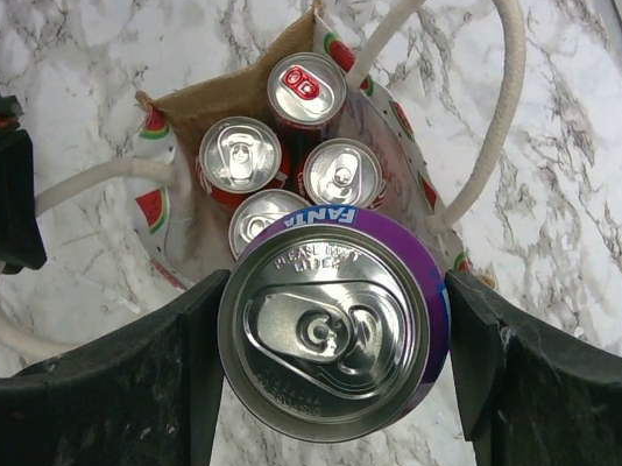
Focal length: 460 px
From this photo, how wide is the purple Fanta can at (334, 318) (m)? 0.06 metres.
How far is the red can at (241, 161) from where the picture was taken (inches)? 12 inches.
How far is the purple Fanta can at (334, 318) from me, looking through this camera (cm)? 11 centimetres.
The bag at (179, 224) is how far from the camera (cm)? 31 centimetres.
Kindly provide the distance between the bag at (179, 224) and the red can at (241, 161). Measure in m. 0.06 metres.
